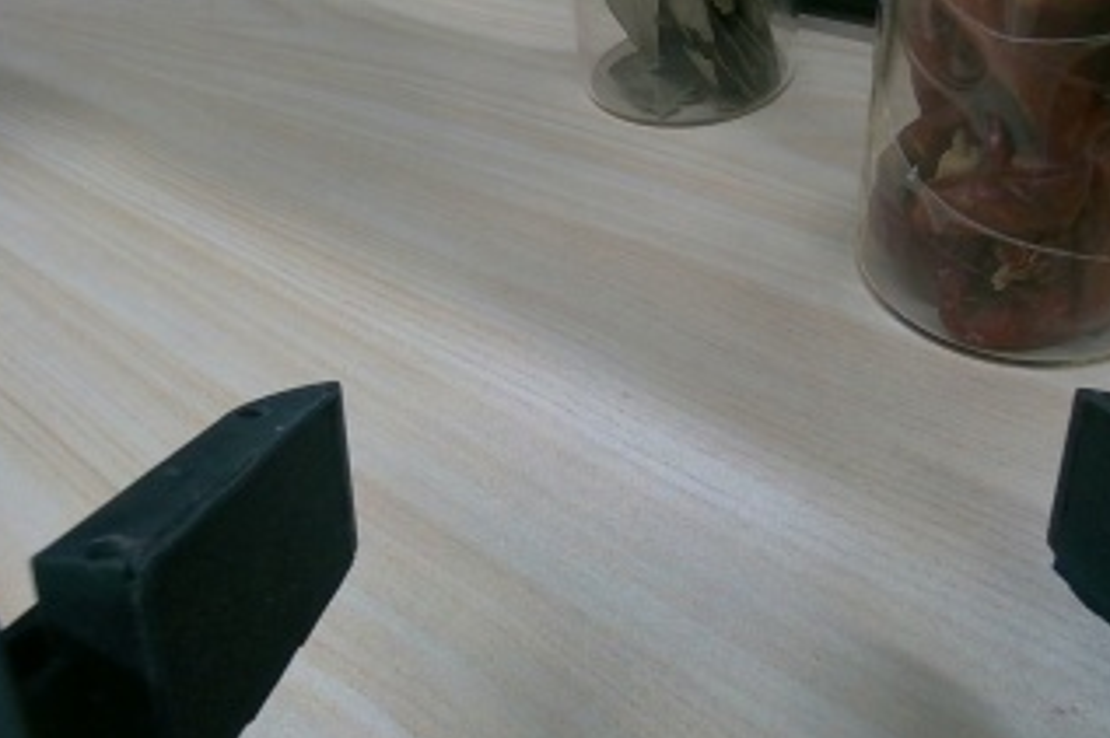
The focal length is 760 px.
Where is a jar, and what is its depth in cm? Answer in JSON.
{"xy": [681, 1], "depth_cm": 19.4}
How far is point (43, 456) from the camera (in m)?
0.16
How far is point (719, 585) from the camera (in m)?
0.13
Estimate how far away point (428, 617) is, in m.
0.13
